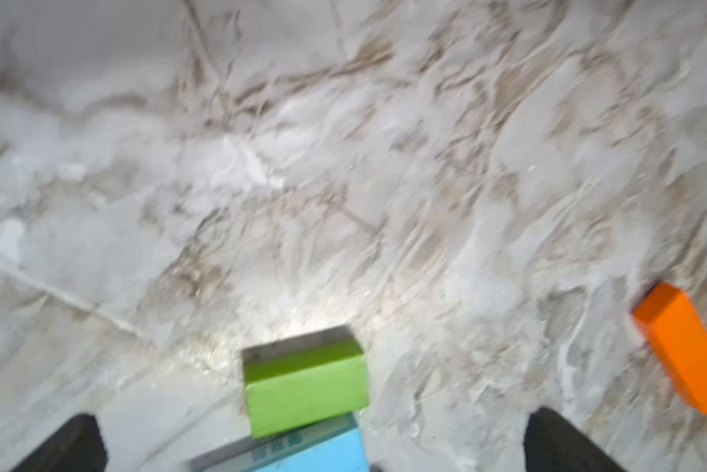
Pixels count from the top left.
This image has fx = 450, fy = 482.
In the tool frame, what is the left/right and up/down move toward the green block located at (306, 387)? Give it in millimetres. 3 mm left and 93 mm down
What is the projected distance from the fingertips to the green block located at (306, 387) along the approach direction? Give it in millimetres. roughly 88 mm
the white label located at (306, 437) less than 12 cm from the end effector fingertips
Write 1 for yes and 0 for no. 0
